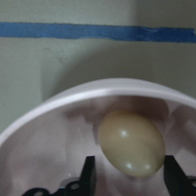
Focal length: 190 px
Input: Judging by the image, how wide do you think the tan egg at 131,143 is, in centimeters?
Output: 5.2 cm
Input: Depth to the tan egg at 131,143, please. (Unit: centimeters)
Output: 12.4 cm
